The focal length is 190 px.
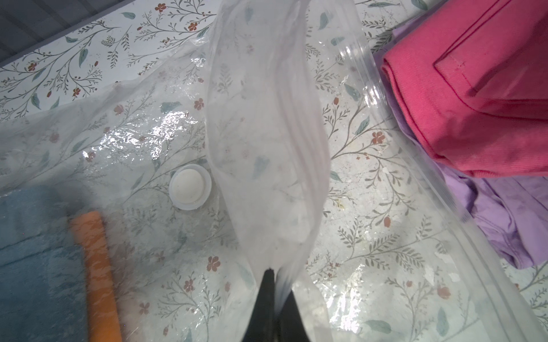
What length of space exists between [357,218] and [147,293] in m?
0.257

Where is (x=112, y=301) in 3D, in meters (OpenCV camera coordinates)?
(-0.183, 0.139, 0.217)

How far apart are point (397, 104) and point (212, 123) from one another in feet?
0.759

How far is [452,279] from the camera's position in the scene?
195 mm

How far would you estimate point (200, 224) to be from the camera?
0.237m

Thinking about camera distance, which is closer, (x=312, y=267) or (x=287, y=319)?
(x=287, y=319)

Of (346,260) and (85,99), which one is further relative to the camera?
(85,99)

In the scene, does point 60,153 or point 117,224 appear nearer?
point 117,224

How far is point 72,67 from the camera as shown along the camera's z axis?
314 millimetres

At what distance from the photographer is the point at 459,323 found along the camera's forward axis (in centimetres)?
18.7

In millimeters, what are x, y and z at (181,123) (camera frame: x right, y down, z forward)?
(-130, -61, 270)

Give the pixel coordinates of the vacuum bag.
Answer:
[267, 118]

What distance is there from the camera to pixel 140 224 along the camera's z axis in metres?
0.245

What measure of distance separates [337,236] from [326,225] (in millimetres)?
16

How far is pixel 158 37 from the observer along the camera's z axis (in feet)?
1.010

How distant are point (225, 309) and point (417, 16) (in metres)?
0.425

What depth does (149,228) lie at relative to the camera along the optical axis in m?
0.242

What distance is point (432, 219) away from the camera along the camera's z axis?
208 mm
